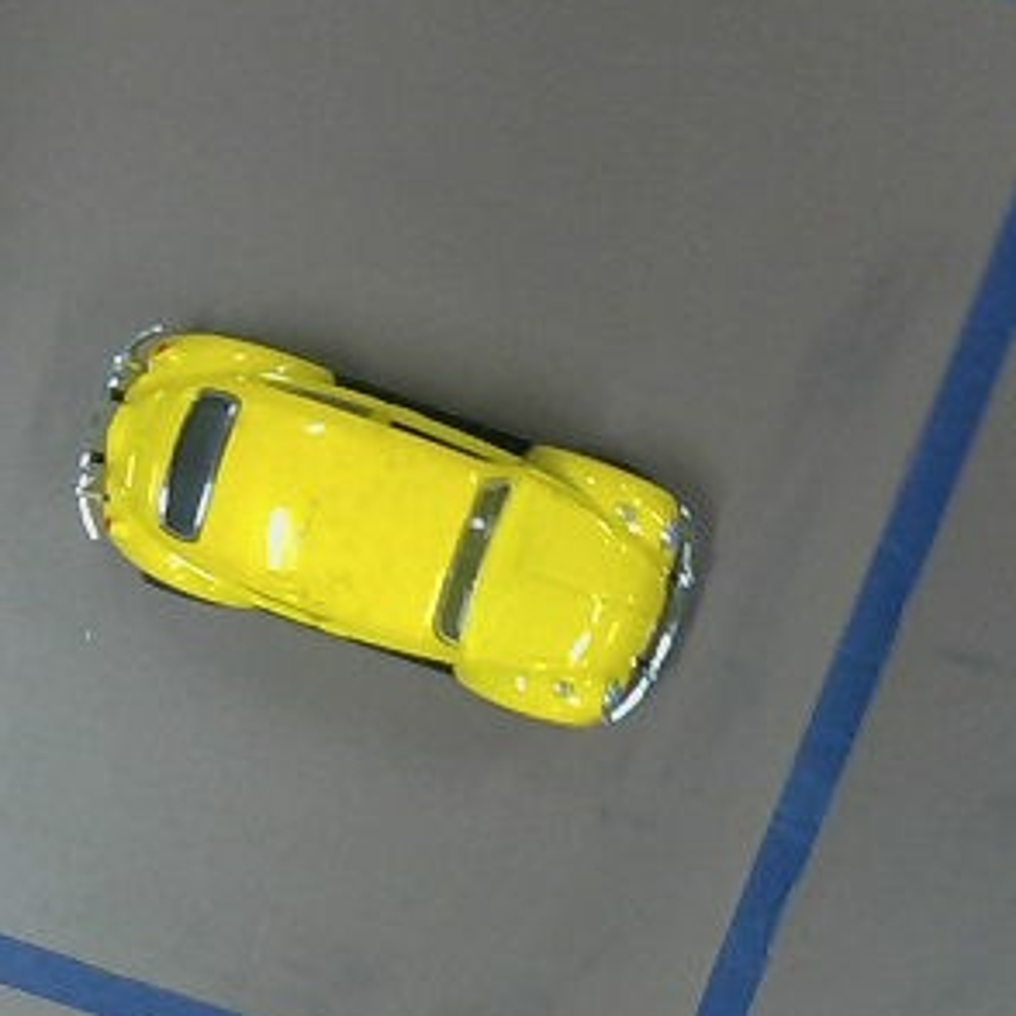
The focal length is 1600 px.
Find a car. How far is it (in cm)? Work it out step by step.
Position in the image: (278, 485)
Opposite edges: (100, 429), (679, 627)
Size in pixels = √((679 - 100)² + (627 - 429)²) = 612 px
Real size ≈ 11.3 cm
Distance from the camera = focal length × real size / size in pixels = 1600 × 11.3 / 612 = 29.5 cm
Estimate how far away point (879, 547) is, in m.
0.31
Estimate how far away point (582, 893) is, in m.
0.32
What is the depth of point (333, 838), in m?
0.32
